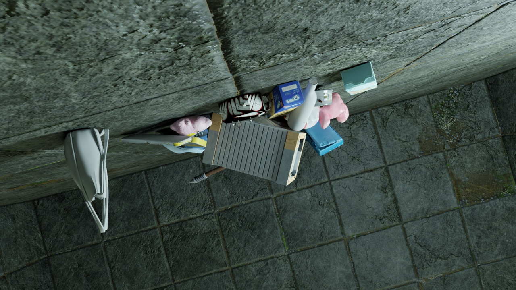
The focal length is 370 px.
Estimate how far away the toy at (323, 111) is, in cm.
116.8
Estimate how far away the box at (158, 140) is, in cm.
98.1
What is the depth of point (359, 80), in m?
0.934
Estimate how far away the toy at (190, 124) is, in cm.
97.2
